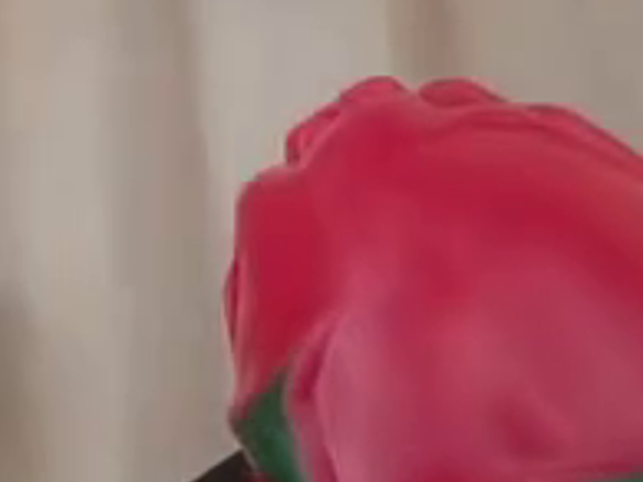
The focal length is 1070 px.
<question>How far is it from the spot at pixel <143, 120> over to the spot at pixel <578, 11>?
A) 36.3 centimeters B) 8.4 centimeters C) 22.3 centimeters D) 13.7 centimeters</question>
<answer>B</answer>
<question>Compute the depth of the spot at pixel <143, 120> in camera coordinates.
A) 4.2 centimeters B) 1.9 centimeters C) 9.3 centimeters D) 20.4 centimeters</question>
<answer>D</answer>
<question>The spot at pixel <568, 70> is how far from the camera?
A) 3.7 centimeters B) 7.8 centimeters C) 16.5 centimeters D) 1.8 centimeters</question>
<answer>C</answer>
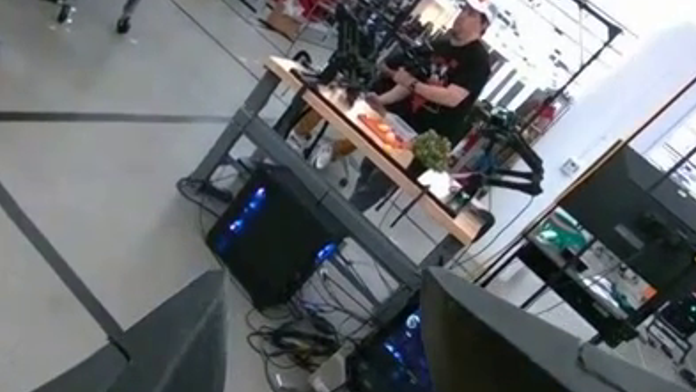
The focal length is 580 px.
<question>How far is it from the spot at pixel <6, 9> over to the spot at pixel <613, 325>?
A) 784.2 centimeters B) 357.6 centimeters</question>
<answer>B</answer>
<question>Compute the depth of the spot at pixel <80, 329> in camera coordinates.
A) 276.4 centimeters B) 178.9 centimeters C) 115.8 centimeters D) 427.0 centimeters</question>
<answer>B</answer>
<question>The spot at pixel <52, 133> is how far from the camera?
A) 249.9 centimeters B) 474.4 centimeters</question>
<answer>A</answer>
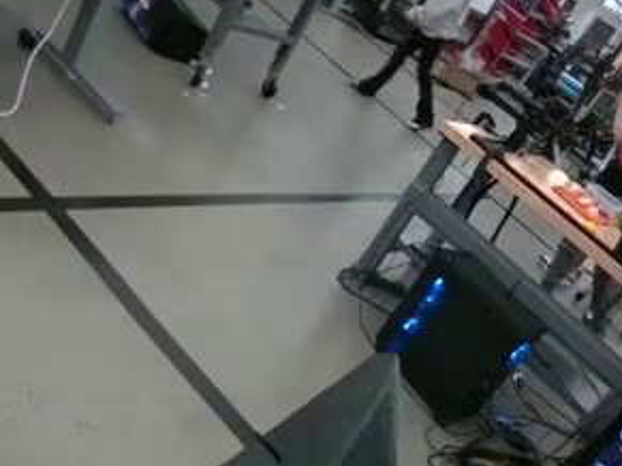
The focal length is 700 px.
<question>How far is it from the spot at pixel <315, 105> over to the spot at pixel <107, 88>?
A) 104.1 centimeters B) 257.4 centimeters C) 163.7 centimeters D) 404.8 centimeters</question>
<answer>C</answer>
<question>Compute the depth of the spot at pixel <400, 86> in camera coordinates.
A) 1218.7 centimeters B) 594.0 centimeters</question>
<answer>B</answer>
<question>The spot at pixel <129, 20> is how far from the camera?
A) 188.9 centimeters B) 415.2 centimeters</question>
<answer>B</answer>
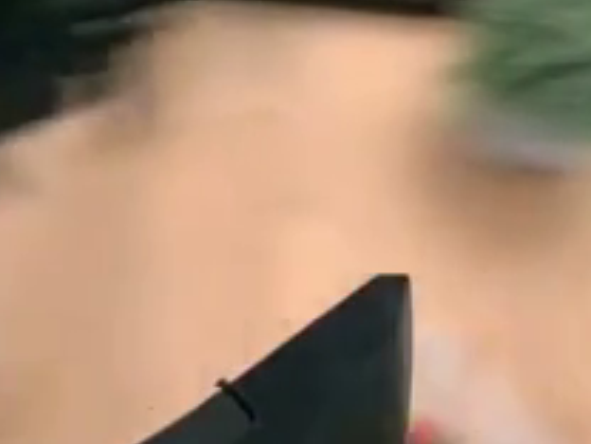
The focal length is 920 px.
<question>How far is it from the spot at pixel <83, 442> over to the spot at pixel <21, 220>?
A) 14.7 centimeters B) 24.6 centimeters</question>
<answer>A</answer>
<question>Compute the depth of the spot at pixel <478, 146> in camera coordinates.
A) 142.6 centimeters B) 68.5 centimeters</question>
<answer>B</answer>
<question>The spot at pixel <171, 163> is how far from the camera?
A) 92.6 centimeters B) 63.0 centimeters</question>
<answer>B</answer>
